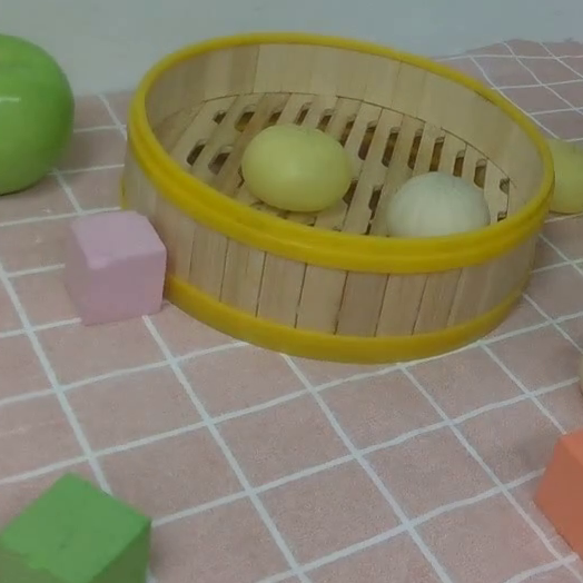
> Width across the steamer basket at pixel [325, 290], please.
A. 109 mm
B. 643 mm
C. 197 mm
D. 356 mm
C. 197 mm
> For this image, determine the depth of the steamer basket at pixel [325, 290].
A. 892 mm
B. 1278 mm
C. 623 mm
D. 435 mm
D. 435 mm
